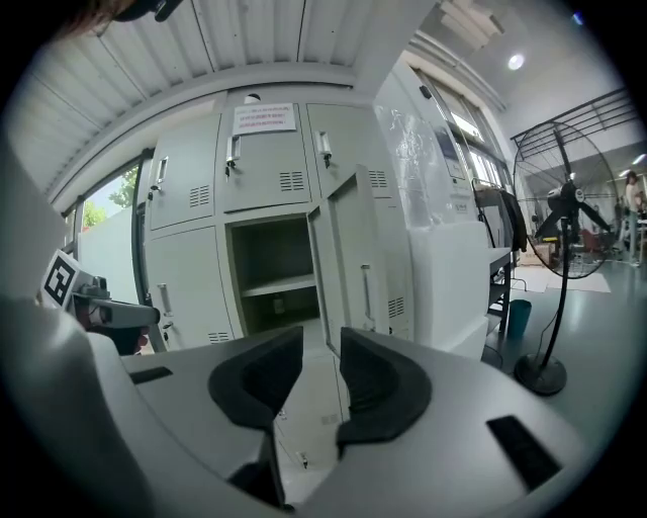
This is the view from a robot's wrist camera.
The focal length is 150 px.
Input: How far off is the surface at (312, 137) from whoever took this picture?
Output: 44.1 cm
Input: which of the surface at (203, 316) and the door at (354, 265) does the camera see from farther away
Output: the surface at (203, 316)
